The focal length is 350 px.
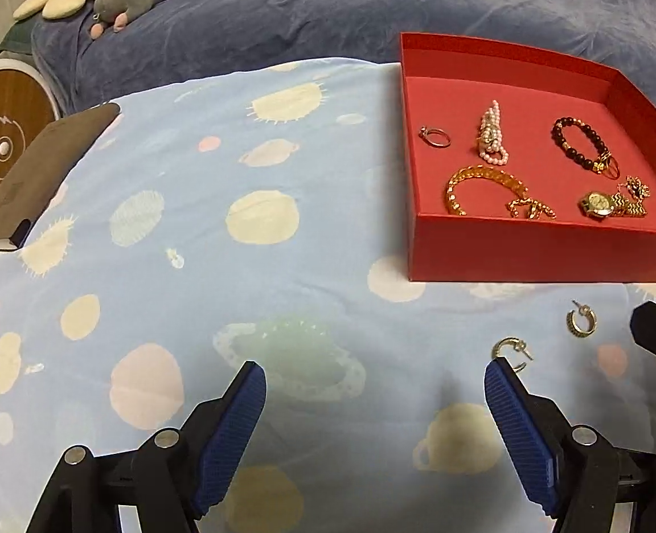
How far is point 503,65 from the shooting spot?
27.2 centimetres

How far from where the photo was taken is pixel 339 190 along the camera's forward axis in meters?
0.22

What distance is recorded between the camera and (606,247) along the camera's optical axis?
13.3cm

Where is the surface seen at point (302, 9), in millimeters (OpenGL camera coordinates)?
(-77, 562, -625)

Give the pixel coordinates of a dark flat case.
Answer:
(42,175)

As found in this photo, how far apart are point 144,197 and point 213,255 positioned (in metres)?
0.10

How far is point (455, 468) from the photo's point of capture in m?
0.12

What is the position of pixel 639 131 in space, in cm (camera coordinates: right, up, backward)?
(28.8, 13.5, -21.8)

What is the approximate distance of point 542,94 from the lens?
0.913 ft

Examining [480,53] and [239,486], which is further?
[480,53]

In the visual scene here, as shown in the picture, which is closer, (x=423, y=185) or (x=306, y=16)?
(x=423, y=185)

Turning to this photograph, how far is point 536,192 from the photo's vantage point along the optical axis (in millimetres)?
204

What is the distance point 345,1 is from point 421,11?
6.37 inches

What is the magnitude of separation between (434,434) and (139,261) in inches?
7.62

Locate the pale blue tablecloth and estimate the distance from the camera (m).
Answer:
(159,212), 0.226 m

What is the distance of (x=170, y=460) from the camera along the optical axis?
0.218ft

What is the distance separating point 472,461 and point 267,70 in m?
0.38

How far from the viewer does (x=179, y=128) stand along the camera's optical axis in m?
0.29

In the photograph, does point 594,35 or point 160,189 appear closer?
point 160,189
